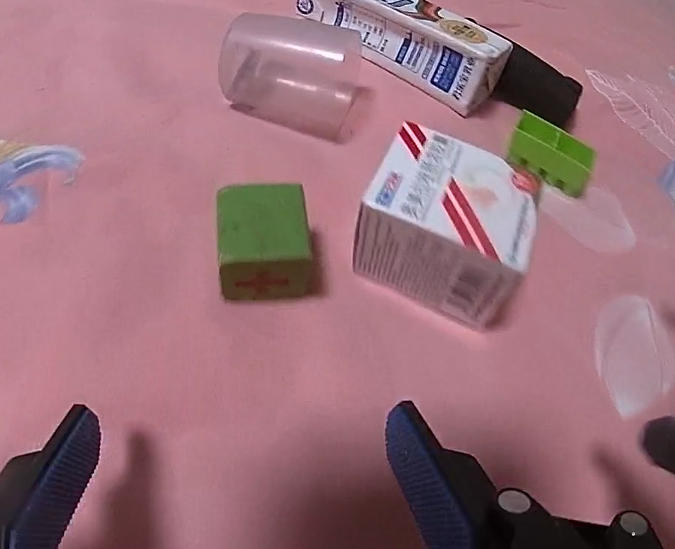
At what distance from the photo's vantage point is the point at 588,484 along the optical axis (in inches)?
5.31

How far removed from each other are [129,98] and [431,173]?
0.156m

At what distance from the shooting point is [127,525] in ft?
0.354

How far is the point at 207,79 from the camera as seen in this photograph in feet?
0.718

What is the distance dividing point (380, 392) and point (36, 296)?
0.126 metres

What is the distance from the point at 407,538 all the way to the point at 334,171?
144mm

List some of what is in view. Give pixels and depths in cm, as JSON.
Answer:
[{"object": "pink floral bed", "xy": [63, 45], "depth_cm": 23.0}, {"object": "green cube", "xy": [261, 242], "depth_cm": 14.2}]

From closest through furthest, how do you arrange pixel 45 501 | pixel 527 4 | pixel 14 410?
1. pixel 45 501
2. pixel 14 410
3. pixel 527 4

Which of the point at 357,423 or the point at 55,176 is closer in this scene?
the point at 357,423

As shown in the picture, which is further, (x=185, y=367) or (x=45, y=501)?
(x=185, y=367)

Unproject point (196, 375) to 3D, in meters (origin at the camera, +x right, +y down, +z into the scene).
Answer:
(-0.044, 0.032, 0.137)

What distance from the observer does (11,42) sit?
23.3 centimetres

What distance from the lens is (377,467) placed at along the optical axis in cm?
13.1

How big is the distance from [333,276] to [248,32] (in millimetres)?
119

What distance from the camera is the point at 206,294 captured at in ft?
0.503

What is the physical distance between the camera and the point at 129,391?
130 millimetres

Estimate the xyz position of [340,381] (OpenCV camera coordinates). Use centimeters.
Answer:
(0.2, 3.4, 14.5)

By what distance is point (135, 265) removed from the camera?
15.4 cm
